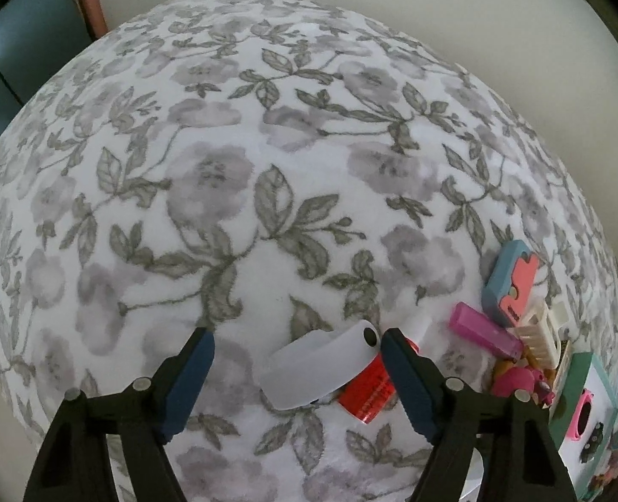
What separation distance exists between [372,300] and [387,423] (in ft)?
0.268

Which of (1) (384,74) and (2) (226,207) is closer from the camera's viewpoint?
(2) (226,207)

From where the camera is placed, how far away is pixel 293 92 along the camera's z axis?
20.4 cm

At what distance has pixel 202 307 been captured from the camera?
0.470ft

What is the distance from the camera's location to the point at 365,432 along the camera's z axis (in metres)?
0.131

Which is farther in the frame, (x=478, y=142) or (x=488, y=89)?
(x=488, y=89)

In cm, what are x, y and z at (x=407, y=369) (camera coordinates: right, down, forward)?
(3.6, 4.2, 8.3)

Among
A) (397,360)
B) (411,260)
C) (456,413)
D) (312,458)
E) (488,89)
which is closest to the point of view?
(456,413)

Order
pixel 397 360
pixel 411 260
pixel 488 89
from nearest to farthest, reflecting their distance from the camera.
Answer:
pixel 397 360 < pixel 411 260 < pixel 488 89

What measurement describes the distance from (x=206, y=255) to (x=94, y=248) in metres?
0.094

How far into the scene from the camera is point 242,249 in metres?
0.156

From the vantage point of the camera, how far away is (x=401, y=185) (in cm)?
18.3

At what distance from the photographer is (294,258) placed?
15.8 centimetres

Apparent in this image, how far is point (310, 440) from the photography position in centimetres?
12.6

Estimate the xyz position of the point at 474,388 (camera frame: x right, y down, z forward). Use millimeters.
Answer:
(124, 98, 145)

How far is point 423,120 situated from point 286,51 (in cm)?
16.4

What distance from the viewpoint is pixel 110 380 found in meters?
0.120

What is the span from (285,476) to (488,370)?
0.163 metres

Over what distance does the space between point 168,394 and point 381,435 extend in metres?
0.135

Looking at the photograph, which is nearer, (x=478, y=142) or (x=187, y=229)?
(x=187, y=229)

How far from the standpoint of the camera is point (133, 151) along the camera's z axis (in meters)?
0.170

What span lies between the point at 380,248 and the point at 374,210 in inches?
1.08

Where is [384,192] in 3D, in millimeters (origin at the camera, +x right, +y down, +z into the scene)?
(54, -42, 180)
